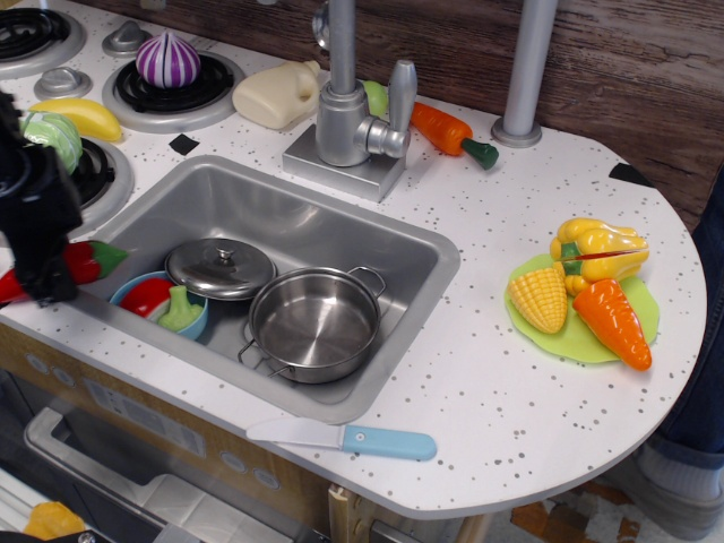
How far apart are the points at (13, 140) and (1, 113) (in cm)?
2.3
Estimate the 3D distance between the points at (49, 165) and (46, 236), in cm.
4.9
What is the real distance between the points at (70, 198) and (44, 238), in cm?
3.2
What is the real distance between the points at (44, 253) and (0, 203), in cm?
3.9
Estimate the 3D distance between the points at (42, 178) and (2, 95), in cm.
4.9
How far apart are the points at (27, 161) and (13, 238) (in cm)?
5.3
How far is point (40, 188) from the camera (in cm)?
40.0
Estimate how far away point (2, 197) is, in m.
0.388
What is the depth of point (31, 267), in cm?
41.1
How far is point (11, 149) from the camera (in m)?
0.390
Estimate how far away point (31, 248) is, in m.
0.419
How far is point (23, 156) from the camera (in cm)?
40.1
